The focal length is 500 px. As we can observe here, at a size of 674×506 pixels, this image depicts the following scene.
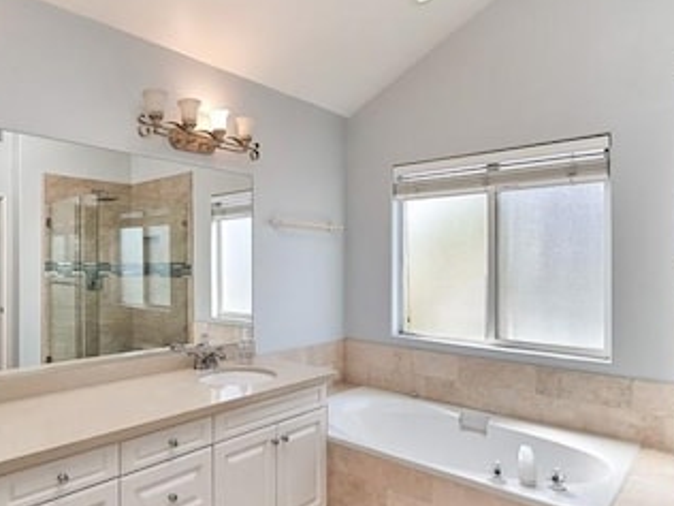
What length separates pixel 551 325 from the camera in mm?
3138

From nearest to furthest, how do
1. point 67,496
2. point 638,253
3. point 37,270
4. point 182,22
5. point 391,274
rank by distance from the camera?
point 67,496 < point 37,270 < point 182,22 < point 638,253 < point 391,274

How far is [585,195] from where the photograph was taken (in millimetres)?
3054

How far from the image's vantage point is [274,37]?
2.60m

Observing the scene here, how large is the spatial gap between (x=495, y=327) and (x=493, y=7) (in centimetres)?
184

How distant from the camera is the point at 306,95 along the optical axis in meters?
3.19

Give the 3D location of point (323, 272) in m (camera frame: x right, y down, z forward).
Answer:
(-0.15, 0.13, 3.43)

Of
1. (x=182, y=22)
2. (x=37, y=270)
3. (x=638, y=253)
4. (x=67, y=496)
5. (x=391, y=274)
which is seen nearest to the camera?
(x=67, y=496)

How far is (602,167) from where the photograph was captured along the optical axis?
9.60 ft

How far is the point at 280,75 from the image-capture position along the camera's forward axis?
9.51 feet

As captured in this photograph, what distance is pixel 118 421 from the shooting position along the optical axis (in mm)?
1543

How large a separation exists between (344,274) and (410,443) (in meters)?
1.17

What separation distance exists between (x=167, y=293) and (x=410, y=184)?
5.88 ft

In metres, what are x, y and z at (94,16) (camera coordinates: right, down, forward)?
(-1.05, -1.02, 1.96)

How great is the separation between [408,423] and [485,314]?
80 cm

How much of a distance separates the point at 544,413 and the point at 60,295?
8.49 ft

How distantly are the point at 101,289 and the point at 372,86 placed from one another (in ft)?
7.27

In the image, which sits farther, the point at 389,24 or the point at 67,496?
the point at 389,24

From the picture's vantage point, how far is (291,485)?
91.4 inches

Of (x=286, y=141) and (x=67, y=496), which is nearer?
(x=67, y=496)

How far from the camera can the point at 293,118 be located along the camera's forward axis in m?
3.15

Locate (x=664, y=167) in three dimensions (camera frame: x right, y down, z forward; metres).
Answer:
(1.43, -0.39, 2.79)

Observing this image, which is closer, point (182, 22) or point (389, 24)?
point (182, 22)
